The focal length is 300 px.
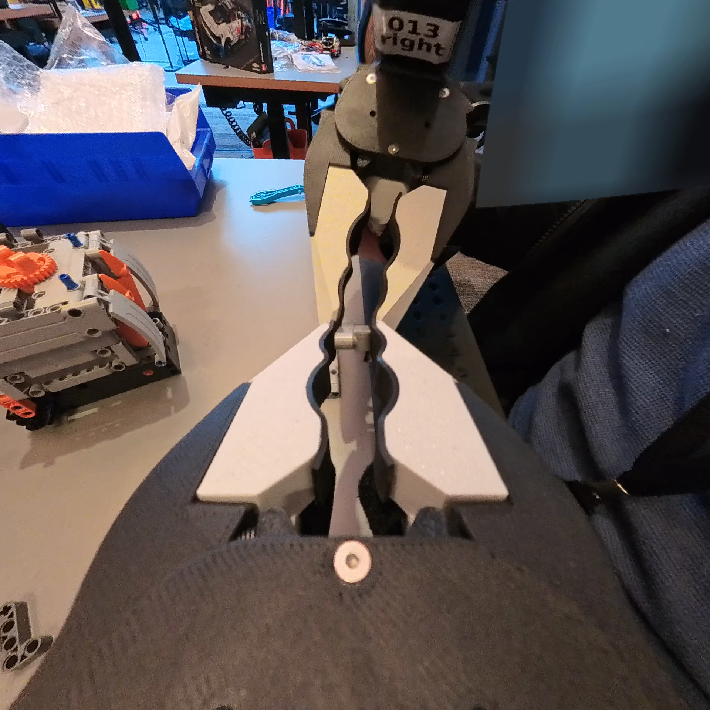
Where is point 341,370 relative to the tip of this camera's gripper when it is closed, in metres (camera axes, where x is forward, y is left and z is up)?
(0.113, 0.012, -0.029)

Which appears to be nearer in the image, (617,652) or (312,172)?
(617,652)

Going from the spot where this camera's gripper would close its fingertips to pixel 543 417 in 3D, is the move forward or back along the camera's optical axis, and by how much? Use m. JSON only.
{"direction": "forward", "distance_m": 0.094}

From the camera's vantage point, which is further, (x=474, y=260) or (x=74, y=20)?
(x=474, y=260)

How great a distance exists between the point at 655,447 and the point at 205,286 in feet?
1.266

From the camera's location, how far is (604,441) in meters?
0.185

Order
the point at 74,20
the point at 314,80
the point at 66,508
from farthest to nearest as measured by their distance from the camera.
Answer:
the point at 314,80 > the point at 74,20 > the point at 66,508

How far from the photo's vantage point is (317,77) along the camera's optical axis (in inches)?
50.34

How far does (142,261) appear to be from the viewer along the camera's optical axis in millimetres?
350

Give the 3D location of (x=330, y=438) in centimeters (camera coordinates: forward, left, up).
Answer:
(22.5, 1.9, -6.3)

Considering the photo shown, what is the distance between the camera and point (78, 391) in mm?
221

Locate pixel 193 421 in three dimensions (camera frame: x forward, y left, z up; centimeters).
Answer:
(22.9, 12.4, -5.1)

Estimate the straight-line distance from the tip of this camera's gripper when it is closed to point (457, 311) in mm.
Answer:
172

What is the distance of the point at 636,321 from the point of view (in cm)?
18.9

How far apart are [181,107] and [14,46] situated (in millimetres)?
2624

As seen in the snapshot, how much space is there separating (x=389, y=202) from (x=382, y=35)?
0.073m

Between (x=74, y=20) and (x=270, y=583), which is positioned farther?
(x=74, y=20)

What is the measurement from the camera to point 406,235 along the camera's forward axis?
16.2cm

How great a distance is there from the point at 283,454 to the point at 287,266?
0.318 metres

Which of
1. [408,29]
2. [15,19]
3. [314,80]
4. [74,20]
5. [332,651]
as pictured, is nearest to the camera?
[332,651]

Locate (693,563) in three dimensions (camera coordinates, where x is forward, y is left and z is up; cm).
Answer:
(14.1, -16.0, -9.9)

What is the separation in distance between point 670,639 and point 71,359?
36.7 cm

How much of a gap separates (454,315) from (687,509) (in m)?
0.192

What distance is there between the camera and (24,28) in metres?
1.742

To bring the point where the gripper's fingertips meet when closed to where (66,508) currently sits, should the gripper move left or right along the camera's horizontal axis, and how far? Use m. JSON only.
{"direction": "left", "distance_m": 0.183}

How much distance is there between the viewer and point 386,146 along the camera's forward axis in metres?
0.161

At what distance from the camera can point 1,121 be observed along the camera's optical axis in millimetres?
299
